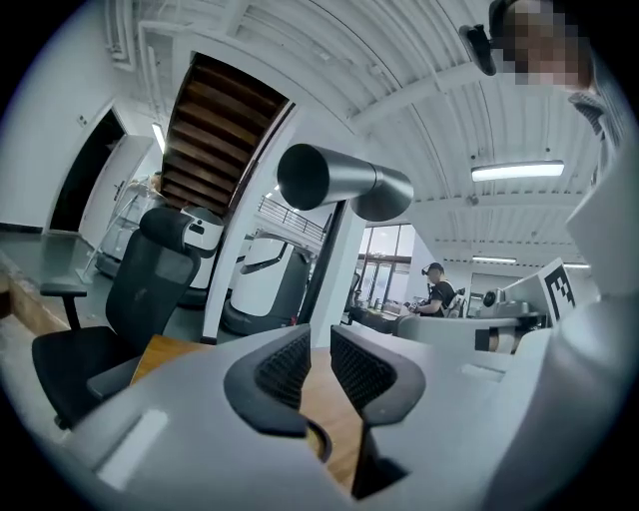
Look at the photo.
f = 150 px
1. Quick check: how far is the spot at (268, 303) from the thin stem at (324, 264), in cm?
138 centimetres
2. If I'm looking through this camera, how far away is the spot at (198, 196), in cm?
211 centimetres
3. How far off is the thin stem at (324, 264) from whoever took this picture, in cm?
14 centimetres
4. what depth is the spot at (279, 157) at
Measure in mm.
1189 millimetres
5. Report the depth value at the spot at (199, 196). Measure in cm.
212 centimetres
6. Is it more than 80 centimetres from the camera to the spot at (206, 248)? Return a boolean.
true
